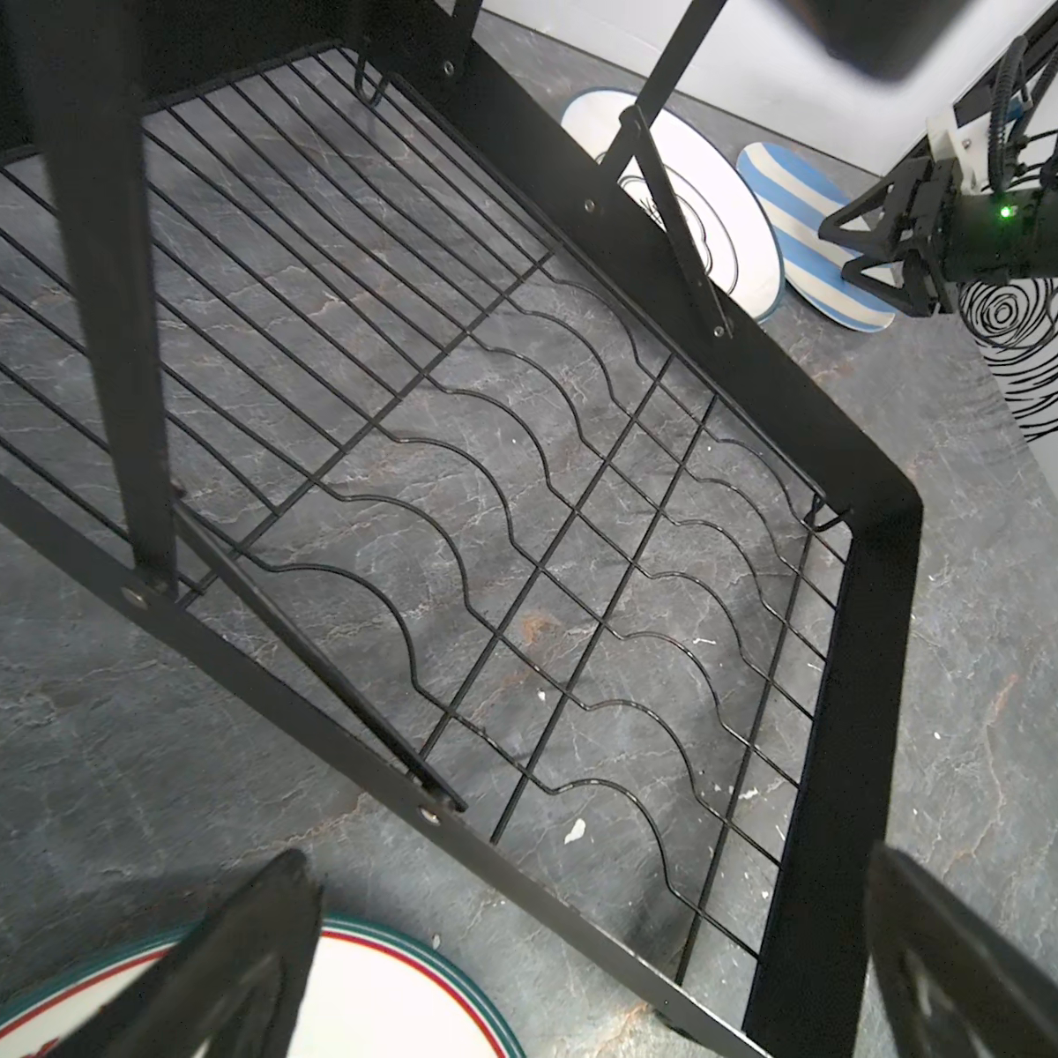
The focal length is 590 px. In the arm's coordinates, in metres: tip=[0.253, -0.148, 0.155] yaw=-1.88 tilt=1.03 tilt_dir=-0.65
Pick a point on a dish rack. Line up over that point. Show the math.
Dish rack: at (209, 270)
Spot straight below the gripper: (391, 864)
Gap right in the picture: about -0.109 m
Gap up in the picture: about 0.210 m
Picture right, in the arm's axes = (cos(yaw), sin(yaw)) = (cos(-1.88), sin(-1.88)) = (-0.304, -0.953)
Picture up, in the arm's axes = (-sin(yaw), cos(yaw)) = (0.953, -0.304)
Move = gap right * picture right + gap up * picture up = -0.109 * (-0.304, -0.953) + 0.210 * (0.953, -0.304) = (0.233, 0.040) m
New position = tip + move = (0.253, -0.148) + (0.233, 0.040) = (0.486, -0.108) m
Length of the move = sqrt(0.233^2 + 0.040^2) = 0.236 m
Lined up to begin with (within 0.02 m)? 0.236 >= 0.02, so no
